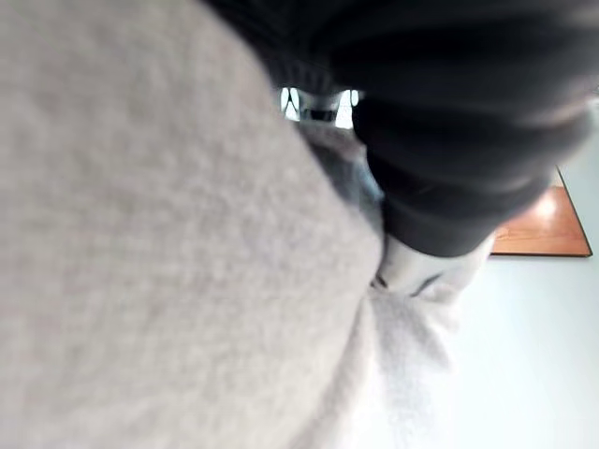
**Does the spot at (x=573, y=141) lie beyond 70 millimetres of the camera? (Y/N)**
N.

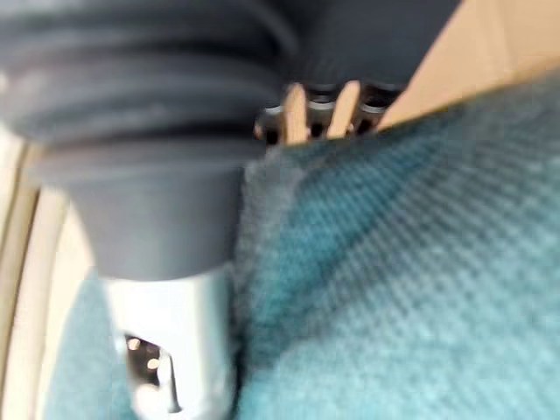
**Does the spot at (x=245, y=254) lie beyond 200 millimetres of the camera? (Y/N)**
N.

